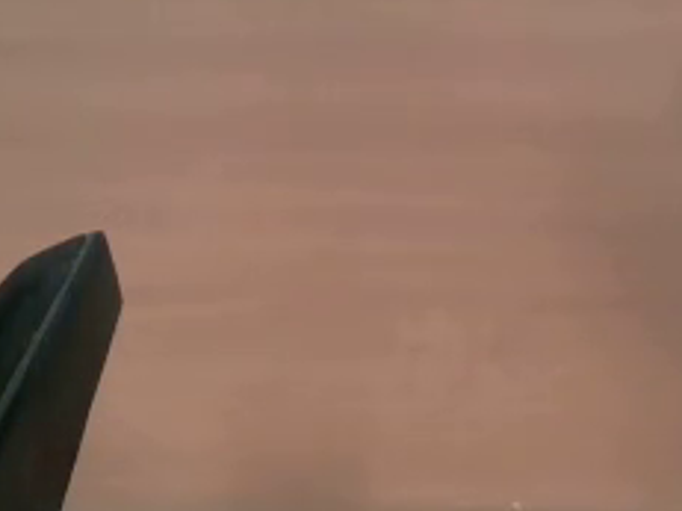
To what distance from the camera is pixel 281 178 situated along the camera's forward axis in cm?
47.4

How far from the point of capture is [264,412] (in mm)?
349

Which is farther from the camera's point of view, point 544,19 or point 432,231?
point 544,19

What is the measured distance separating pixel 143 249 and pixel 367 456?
0.15m

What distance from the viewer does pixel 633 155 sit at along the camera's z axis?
483mm

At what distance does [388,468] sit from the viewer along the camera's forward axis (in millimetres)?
325

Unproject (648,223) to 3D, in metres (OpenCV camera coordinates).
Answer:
(0.140, -0.015, 0.435)

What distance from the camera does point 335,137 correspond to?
0.50 m

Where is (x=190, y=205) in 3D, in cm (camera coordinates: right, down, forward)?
(-7.0, -2.3, 45.7)

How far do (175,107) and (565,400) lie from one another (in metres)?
0.28

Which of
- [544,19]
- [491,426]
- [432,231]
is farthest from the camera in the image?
[544,19]

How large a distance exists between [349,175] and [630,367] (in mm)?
176

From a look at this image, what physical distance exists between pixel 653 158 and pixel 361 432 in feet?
0.77

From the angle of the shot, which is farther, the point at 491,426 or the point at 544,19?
the point at 544,19

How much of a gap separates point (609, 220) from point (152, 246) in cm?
20.6

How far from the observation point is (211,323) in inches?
15.28

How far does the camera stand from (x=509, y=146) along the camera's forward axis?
1.613 ft

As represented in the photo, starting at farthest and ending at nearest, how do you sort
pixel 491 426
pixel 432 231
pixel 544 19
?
pixel 544 19
pixel 432 231
pixel 491 426

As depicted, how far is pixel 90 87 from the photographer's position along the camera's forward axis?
556 millimetres

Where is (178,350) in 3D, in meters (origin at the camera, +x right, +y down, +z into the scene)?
(-0.063, 0.037, 0.378)

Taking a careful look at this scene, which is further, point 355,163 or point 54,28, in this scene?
point 54,28

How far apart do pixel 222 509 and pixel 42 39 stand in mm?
386

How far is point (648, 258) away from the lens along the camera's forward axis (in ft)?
1.35
